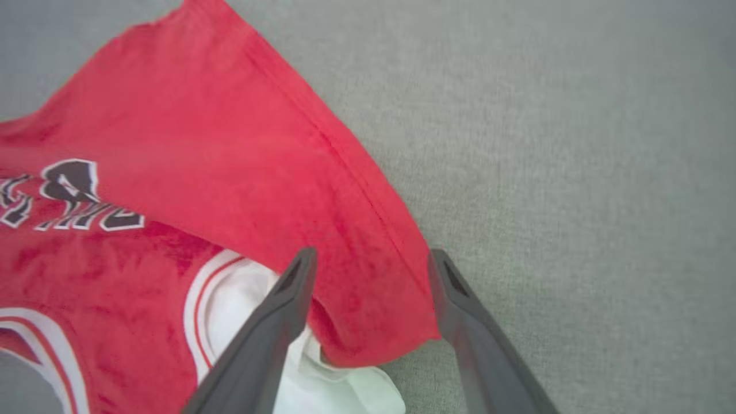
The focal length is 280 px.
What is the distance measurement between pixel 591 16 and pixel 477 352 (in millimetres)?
312

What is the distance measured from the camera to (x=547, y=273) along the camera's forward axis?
0.162 meters

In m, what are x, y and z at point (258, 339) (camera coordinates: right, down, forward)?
(-0.026, 0.032, 0.068)

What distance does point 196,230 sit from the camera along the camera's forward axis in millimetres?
162

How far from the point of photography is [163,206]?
0.166 meters

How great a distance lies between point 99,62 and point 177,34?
0.067 meters

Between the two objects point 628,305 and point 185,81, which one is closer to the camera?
point 628,305

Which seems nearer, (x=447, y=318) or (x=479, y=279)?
(x=447, y=318)

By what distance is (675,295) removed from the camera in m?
0.155

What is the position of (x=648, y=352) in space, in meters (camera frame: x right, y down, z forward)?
(0.155, 0.079, 0.147)

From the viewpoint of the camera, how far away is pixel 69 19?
27.0 cm

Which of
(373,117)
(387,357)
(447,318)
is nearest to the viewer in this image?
(447,318)

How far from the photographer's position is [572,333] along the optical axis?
0.499 ft

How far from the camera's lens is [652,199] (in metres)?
0.173

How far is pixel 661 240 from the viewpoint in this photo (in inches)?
6.47

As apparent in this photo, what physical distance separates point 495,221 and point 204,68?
237 mm

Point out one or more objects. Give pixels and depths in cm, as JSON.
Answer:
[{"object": "folded-over red hem", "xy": [368, 207], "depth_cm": 16.7}]

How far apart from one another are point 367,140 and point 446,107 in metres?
0.061
